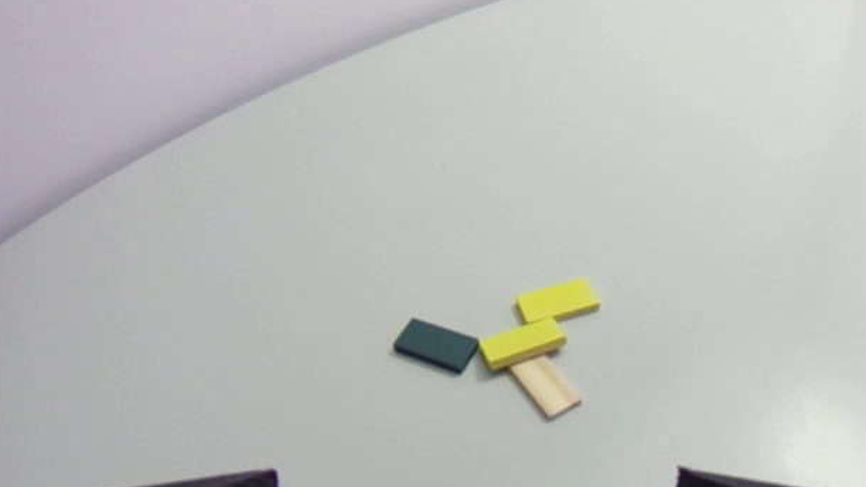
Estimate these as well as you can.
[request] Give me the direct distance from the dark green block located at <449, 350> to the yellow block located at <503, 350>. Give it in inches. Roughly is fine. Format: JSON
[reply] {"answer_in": 1}
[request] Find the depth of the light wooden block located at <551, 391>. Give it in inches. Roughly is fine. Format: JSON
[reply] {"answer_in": 12}
